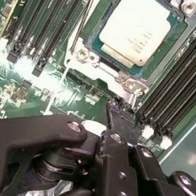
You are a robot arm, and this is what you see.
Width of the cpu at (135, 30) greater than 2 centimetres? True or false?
True.
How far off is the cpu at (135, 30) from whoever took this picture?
20.4 centimetres.
